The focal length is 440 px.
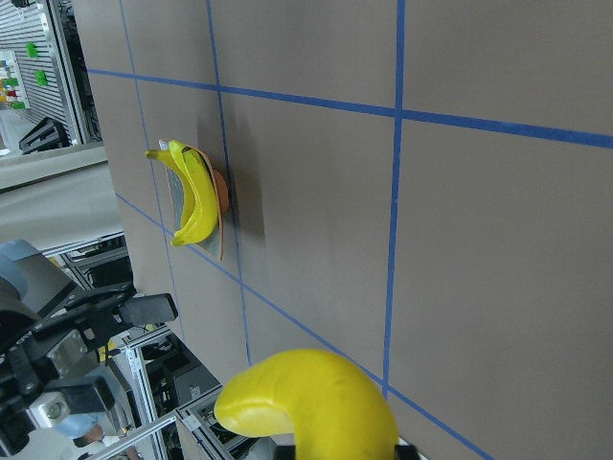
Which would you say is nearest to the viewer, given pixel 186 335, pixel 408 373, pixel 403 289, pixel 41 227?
pixel 403 289

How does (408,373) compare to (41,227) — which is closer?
(408,373)

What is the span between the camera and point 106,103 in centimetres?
129.1

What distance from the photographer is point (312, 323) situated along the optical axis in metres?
0.765

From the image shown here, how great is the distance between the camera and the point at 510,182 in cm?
41.5

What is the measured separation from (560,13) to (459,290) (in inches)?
11.25

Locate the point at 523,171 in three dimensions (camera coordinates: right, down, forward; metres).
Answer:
(0.198, -0.052, 0.402)

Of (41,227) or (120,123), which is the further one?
(41,227)

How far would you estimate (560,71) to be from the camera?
35.4 cm

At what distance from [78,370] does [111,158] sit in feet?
4.098

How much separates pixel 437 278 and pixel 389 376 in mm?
203

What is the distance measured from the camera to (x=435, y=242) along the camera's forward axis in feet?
1.658

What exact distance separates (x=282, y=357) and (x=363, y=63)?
1.244 feet

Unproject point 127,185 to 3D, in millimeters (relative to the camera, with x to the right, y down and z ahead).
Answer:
(-552, -133, 1364)

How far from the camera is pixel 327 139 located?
0.595 meters

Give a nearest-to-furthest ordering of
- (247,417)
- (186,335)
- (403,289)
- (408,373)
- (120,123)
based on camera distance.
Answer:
(247,417)
(403,289)
(408,373)
(120,123)
(186,335)

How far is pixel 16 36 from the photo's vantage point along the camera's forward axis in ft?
7.068

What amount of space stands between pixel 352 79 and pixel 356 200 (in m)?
0.154

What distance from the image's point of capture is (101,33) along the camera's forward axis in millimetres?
1151

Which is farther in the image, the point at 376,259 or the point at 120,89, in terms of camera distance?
the point at 120,89

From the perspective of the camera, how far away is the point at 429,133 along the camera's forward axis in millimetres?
468

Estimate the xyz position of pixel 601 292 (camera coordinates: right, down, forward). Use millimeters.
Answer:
(255, 56, 381)

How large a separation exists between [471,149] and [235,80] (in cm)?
43.7
